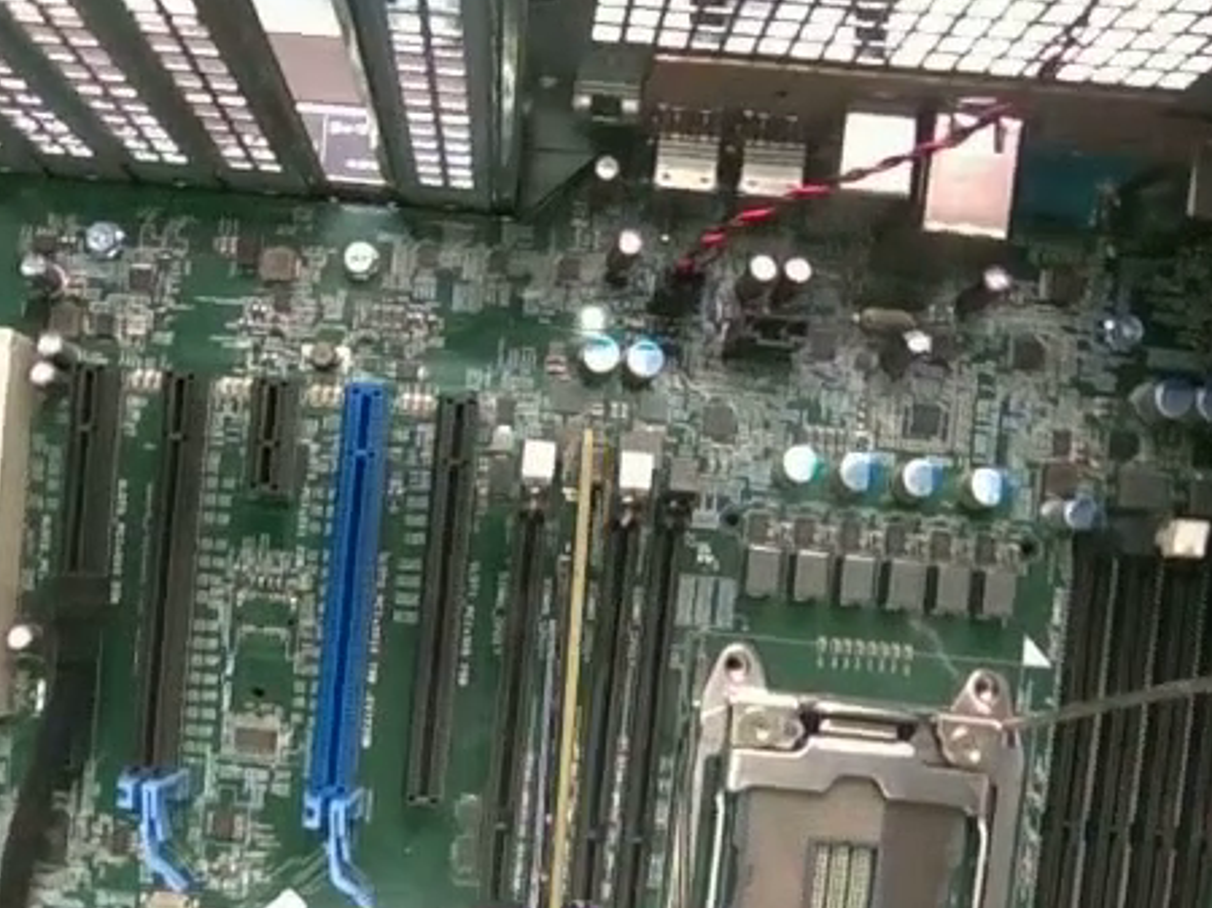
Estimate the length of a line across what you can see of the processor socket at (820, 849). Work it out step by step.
Real size ≈ 6.9 cm
Opposite edges: (713, 839), (1013, 867)
Apparent size = √((1013 − 713)² + (867 − 839)²) = 301 px
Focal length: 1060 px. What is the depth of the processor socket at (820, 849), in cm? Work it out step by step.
Distance from the camera = focal length × real size / apparent size = 1060 × 6.9 / 301 = 24.3 cm
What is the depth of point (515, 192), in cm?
23.3
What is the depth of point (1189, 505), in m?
0.234
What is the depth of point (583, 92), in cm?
21.0
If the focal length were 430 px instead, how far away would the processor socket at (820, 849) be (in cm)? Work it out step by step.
Distance from the camera = focal length × real size / apparent size = 430 × 6.9 / 301 = 9.9 cm
